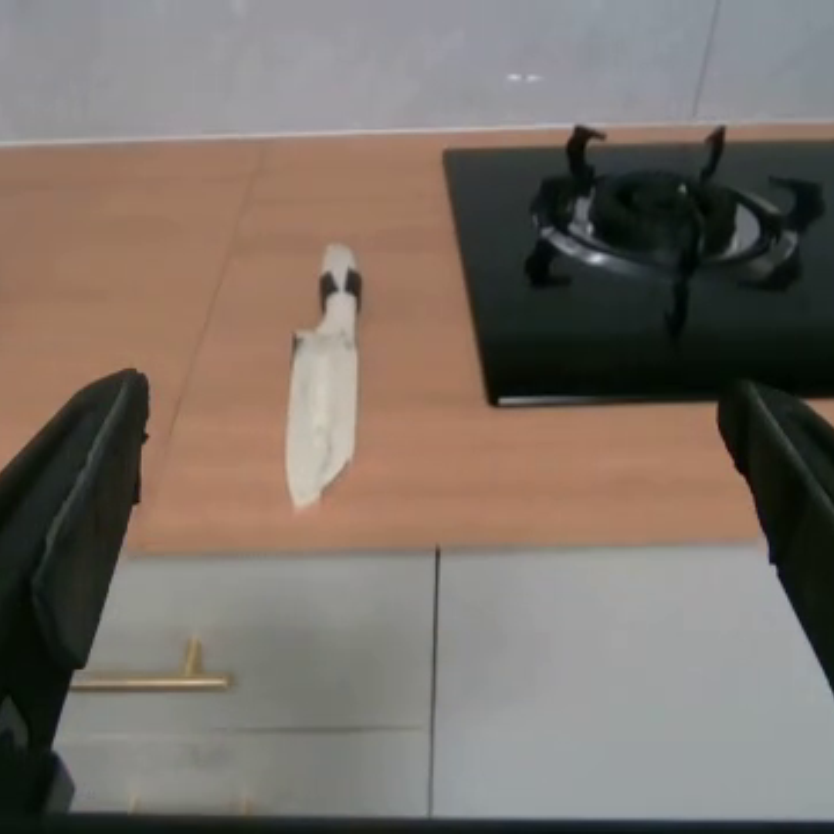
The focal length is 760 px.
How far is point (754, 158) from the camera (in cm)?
78.9
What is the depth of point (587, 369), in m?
0.507
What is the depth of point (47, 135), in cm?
87.3
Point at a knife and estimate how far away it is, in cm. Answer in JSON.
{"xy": [323, 394], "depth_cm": 47.3}
